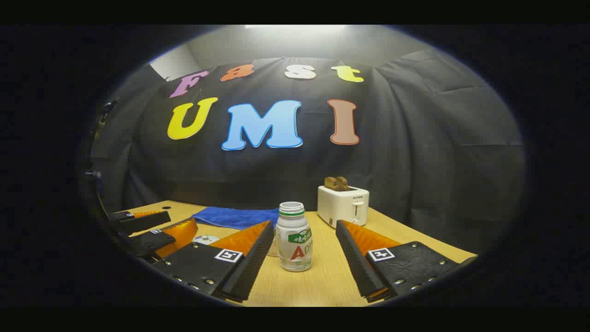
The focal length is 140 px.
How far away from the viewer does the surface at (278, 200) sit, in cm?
61.1cm
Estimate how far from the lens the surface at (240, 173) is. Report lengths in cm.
59.2cm
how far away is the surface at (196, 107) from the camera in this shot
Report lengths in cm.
53.5cm
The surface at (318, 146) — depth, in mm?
592mm
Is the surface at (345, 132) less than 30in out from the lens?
Yes
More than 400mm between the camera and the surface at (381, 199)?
Yes
